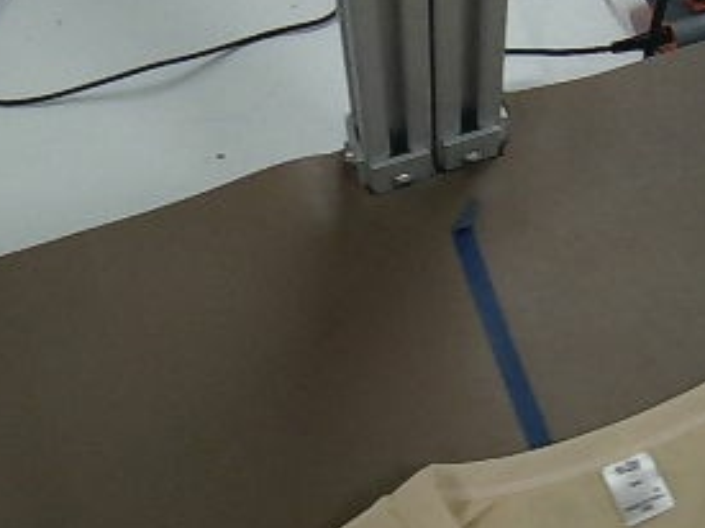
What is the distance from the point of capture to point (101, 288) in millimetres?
531

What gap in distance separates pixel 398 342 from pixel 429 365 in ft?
0.056

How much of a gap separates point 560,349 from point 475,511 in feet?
0.261

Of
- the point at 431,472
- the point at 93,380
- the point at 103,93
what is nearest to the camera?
the point at 431,472

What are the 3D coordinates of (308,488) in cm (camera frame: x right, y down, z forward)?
(-1.8, 9.2, 48.0)

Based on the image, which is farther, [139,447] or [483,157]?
[483,157]

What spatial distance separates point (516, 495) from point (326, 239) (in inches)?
5.66

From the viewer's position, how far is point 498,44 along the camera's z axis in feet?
1.563

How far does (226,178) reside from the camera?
0.680m

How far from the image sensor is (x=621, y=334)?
500 millimetres

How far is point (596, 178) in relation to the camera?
0.537 meters

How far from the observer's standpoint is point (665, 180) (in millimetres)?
533

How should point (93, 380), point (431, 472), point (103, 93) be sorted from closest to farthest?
point (431, 472) < point (93, 380) < point (103, 93)

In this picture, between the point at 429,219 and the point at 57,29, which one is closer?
the point at 429,219

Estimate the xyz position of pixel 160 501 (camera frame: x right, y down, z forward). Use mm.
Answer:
(-79, 98, 483)

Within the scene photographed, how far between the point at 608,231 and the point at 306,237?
0.134m

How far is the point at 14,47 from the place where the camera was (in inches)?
28.99

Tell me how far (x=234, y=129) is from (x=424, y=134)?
210mm

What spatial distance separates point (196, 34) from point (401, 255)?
0.271 metres

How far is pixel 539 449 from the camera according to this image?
480 millimetres

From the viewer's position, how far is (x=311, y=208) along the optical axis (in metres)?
0.540

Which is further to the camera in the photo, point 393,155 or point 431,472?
point 393,155

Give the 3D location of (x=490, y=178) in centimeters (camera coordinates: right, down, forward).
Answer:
(6.3, -3.9, 54.0)
